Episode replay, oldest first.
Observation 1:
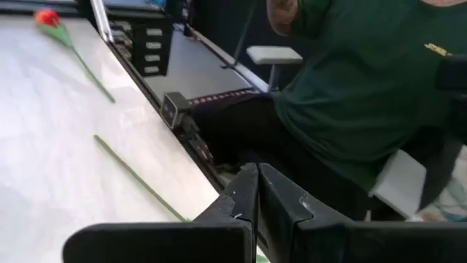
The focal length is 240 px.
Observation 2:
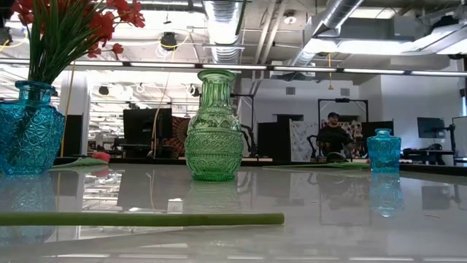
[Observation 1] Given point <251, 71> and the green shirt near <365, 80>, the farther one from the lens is point <251, 71>.
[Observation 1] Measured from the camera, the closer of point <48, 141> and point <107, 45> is point <48, 141>.
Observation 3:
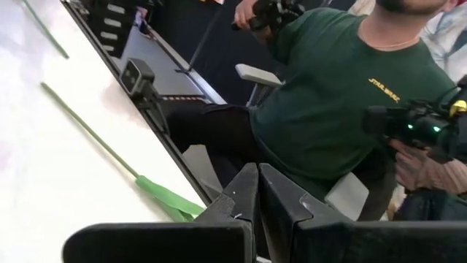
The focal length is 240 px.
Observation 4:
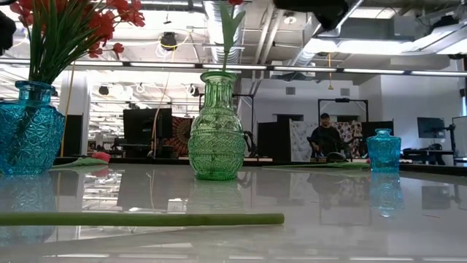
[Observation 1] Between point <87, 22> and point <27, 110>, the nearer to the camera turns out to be point <27, 110>.
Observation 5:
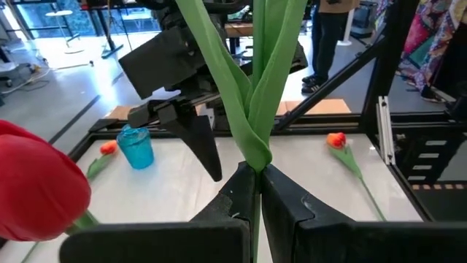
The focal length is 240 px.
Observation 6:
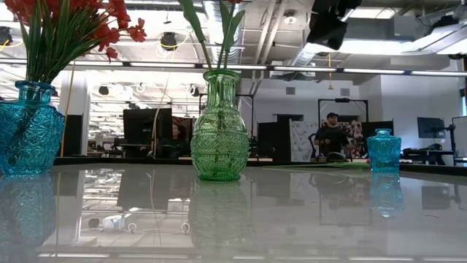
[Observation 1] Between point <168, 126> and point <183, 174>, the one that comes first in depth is point <183, 174>.
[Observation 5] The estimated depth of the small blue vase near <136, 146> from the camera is fifty-one centimetres.
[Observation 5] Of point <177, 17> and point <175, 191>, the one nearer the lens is point <177, 17>.
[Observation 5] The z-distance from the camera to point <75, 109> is two hundred sixty-three centimetres.
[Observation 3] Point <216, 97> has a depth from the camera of two hundred forty-three centimetres.
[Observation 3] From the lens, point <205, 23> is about two hundred thirty-six centimetres away.
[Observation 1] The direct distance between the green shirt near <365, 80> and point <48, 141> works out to fifty-eight centimetres.
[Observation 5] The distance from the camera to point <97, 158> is fifty-eight centimetres.
